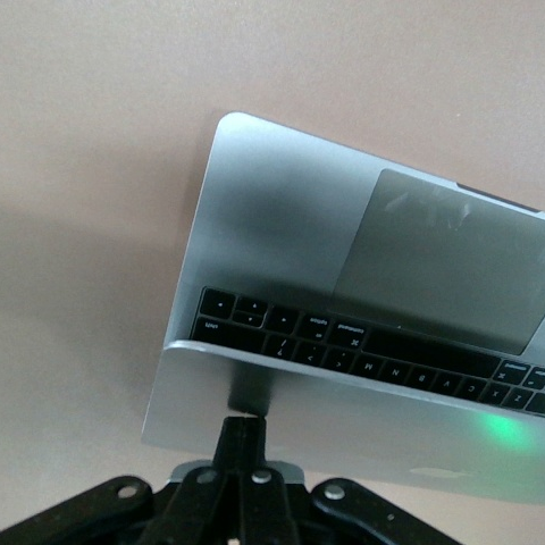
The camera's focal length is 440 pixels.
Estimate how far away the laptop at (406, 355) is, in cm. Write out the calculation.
Actual span ≈ 16.8 cm
Opposite edges: (384, 479), (439, 178)
Span in pixels = sqrt((439 - 384)^2 + (479 - 178)^2) = 306 px
Depth = focal length * actual span / span in pixels = 440 * 16.8 / 306 = 24.2 cm
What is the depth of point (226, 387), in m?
0.17
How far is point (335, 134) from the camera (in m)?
0.22
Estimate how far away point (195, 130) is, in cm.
21.1
